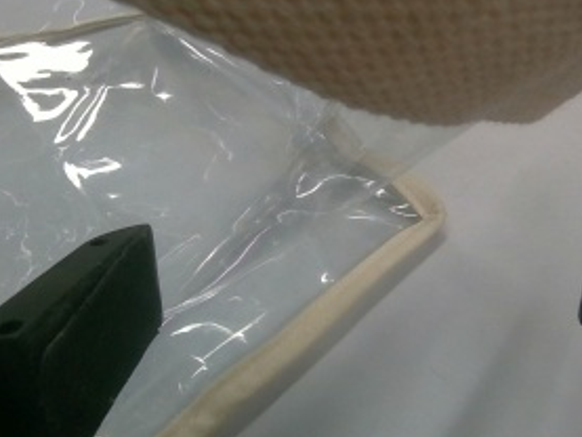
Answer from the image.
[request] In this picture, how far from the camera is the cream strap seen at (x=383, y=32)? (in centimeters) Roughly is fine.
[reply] 5 centimeters.
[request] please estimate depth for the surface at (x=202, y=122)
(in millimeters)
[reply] 224 millimeters.
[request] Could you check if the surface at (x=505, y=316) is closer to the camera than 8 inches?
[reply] Yes.
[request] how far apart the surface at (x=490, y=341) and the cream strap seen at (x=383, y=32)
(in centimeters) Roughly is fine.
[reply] 13 centimeters.
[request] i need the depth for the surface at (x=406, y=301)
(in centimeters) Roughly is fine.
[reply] 16 centimeters.
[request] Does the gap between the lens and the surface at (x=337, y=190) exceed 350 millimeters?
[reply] No.
